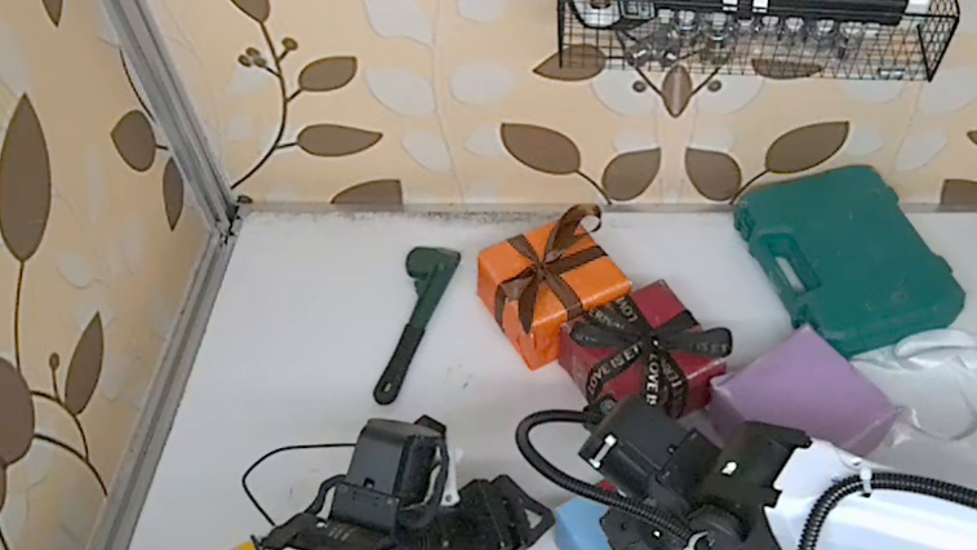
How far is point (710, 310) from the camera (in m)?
1.13
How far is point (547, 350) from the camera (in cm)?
104.7
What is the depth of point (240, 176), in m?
1.23
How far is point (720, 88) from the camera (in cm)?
111.6
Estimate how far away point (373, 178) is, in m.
1.23
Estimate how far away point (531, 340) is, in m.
1.02
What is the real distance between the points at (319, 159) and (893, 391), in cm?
75.6
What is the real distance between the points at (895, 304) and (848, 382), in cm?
14.8
